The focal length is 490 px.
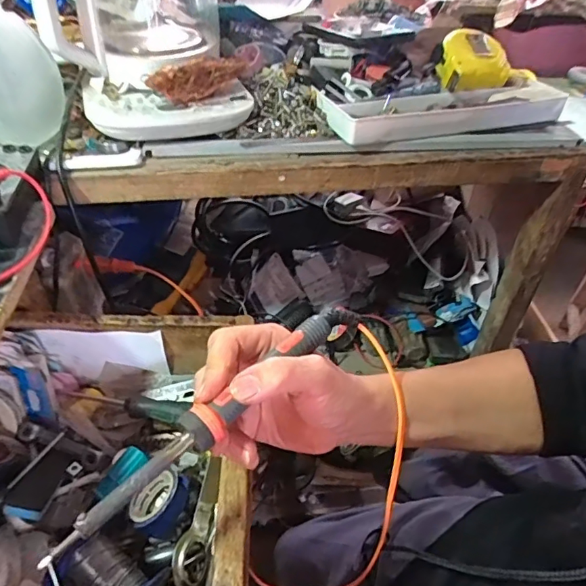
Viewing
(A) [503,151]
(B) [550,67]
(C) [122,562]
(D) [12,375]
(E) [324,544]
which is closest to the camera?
(C) [122,562]

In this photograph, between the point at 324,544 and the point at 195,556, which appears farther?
the point at 324,544

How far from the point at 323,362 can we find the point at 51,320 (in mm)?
271

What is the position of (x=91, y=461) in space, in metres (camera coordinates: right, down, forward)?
(-0.184, 0.154, 0.450)

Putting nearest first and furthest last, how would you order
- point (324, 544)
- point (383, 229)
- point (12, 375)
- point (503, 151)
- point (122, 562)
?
point (122, 562)
point (12, 375)
point (503, 151)
point (324, 544)
point (383, 229)

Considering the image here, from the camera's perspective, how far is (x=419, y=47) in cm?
58.2

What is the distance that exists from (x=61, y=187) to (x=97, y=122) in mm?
71

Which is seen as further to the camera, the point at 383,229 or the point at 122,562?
the point at 383,229

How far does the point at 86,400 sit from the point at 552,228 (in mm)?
549

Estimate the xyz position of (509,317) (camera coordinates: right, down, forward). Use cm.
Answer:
(29.8, 3.3, 67.4)

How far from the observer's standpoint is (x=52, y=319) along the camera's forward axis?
1.471ft

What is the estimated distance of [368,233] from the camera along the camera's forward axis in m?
0.814

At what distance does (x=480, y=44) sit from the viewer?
21.63 inches

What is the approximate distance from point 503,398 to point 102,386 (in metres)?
0.377

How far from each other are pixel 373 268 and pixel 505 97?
0.340m

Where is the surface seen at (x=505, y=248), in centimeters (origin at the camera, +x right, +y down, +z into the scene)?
(30.7, -6.5, 71.1)

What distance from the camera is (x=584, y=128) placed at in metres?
1.861

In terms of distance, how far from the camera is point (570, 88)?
6.995 ft

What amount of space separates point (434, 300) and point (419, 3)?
2085mm

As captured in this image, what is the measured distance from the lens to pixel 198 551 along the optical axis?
1.300 ft

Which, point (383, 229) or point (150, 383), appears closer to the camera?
point (150, 383)

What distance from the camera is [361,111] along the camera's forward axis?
51.2cm

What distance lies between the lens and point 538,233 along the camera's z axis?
594 mm
